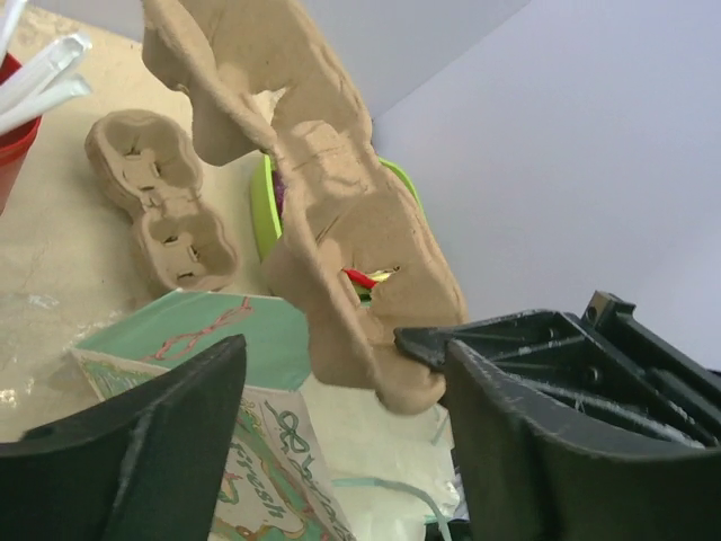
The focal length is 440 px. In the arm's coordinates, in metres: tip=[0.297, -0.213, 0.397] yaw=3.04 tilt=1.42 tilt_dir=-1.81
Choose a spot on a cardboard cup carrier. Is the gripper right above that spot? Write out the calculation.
Cardboard cup carrier: at (339, 214)
Going straight down, the gripper lands at: (53, 457)
Error right in the picture ≈ 0.011 m
Error up in the picture ≈ 0.070 m
Picture right, in the arm's axes = (cos(yaw), sin(yaw)) = (cos(3.04), sin(3.04)) = (-0.995, 0.101)
Picture up, in the arm's axes = (-sin(yaw), cos(yaw)) = (-0.101, -0.995)
Move = error right × picture right + error up × picture up = 0.011 × (-0.995, 0.101) + 0.070 × (-0.101, -0.995) = (-0.018, -0.069) m
Target = tip + move = (0.297, -0.213) + (-0.018, -0.069) = (0.279, -0.282) m
Distance to move = √((-0.018)² + (-0.069)²) = 0.071 m
Lined up (within 0.02 m)? 0.071 ≥ 0.02, so no
